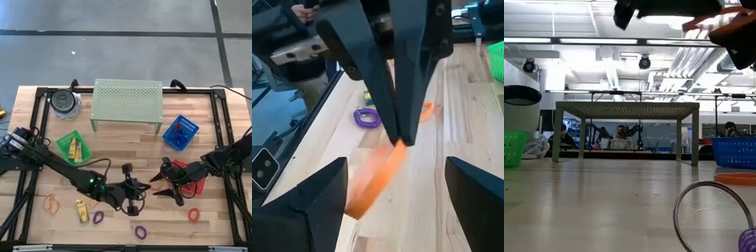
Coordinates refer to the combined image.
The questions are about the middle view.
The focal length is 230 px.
* **which farther pixel (330,187) vs pixel (371,74):** pixel (371,74)
* **distance from camera to pixel (393,215):** 252 millimeters
* **viewer distance to pixel (427,138):** 332 millimeters
* **foreground pick, pixel (337,203) vs pixel (470,129):** pixel (337,203)
* **pixel (393,17) camera depth:** 113 millimeters
